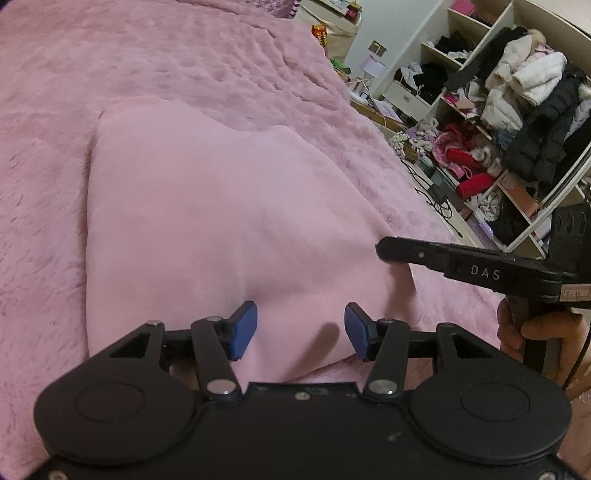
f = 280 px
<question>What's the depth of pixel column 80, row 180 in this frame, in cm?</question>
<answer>20.3 cm</answer>
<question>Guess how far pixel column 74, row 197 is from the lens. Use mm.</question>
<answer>191 mm</answer>
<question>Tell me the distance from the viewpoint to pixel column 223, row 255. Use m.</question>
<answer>0.152 m</answer>
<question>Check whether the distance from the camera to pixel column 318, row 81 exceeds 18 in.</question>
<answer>yes</answer>
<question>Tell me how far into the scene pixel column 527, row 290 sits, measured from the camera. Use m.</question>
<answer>0.132 m</answer>
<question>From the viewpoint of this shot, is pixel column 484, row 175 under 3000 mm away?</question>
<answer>yes</answer>
